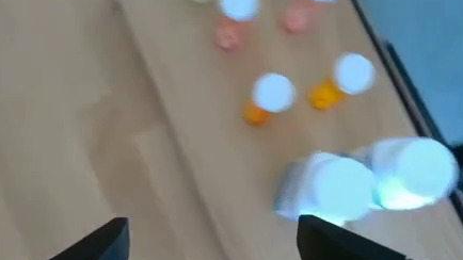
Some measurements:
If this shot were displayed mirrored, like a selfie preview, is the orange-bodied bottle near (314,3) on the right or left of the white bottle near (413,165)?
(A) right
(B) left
A
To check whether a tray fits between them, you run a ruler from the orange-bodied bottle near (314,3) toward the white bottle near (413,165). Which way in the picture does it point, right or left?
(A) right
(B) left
A
